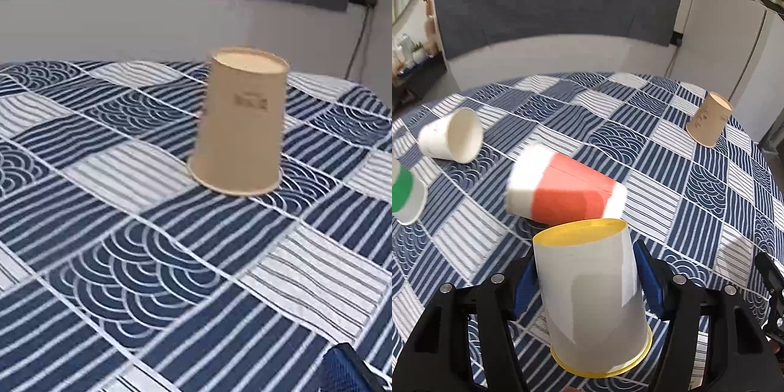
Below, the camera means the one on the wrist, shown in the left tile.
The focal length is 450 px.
Tell me how wide the brown cup near column 242, row 122 is. Answer: 5.6 centimeters
